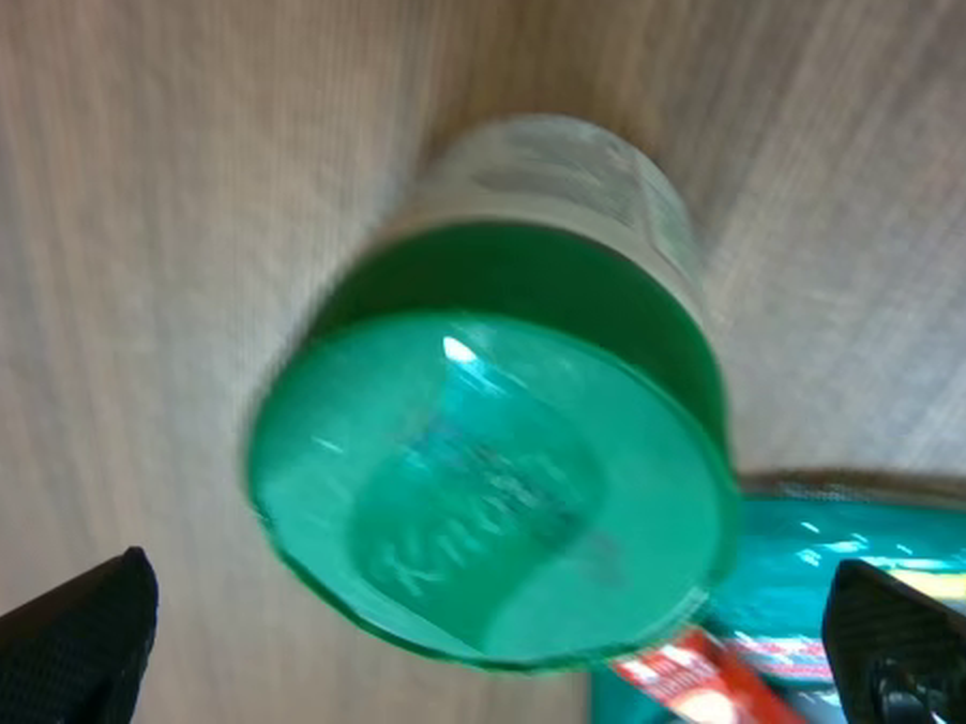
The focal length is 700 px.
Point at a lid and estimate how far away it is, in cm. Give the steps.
Location: (493, 495)
Endpoints: (254, 433), (732, 552)
Span in pixels = sqrt((732 - 254)**2 + (552 - 433)**2) = 493 px
Actual span ~ 6.2 cm
Depth = focal length * actual span / span in pixels = 700 * 6.2 / 493 = 8.8 cm
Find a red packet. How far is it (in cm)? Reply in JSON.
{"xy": [690, 673], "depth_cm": 19.4}
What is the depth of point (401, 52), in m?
0.144
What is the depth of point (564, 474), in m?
0.083
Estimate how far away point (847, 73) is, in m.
0.131
